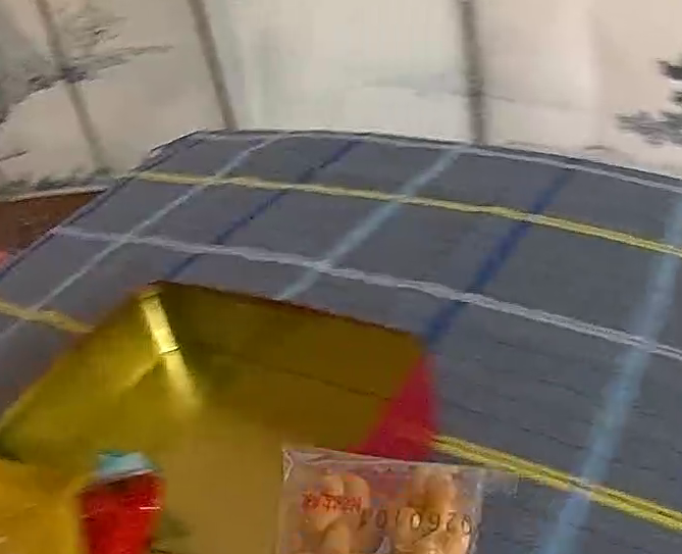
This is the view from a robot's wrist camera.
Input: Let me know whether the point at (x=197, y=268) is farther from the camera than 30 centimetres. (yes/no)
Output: Yes.
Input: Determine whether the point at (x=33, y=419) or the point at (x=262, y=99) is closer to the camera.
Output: The point at (x=33, y=419).
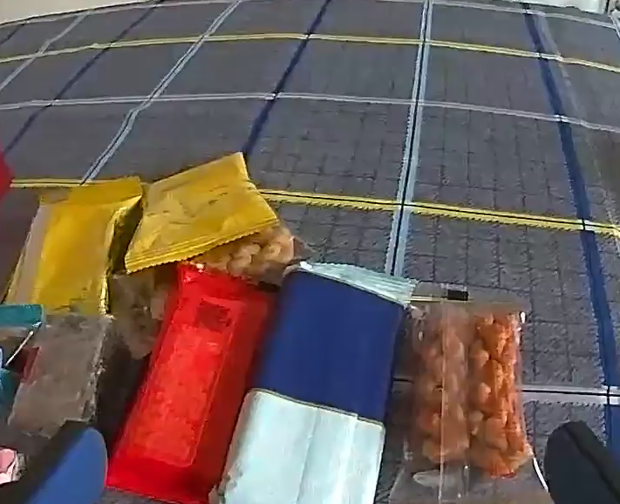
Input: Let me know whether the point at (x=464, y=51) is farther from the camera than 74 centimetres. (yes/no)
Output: No.
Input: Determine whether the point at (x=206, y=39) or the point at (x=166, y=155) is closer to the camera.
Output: The point at (x=166, y=155).
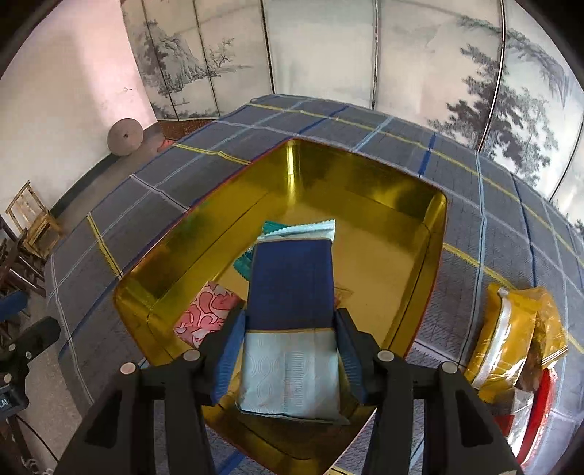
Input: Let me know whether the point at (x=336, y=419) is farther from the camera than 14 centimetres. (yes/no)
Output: No.
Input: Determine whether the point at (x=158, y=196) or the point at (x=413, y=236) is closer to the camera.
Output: The point at (x=413, y=236).
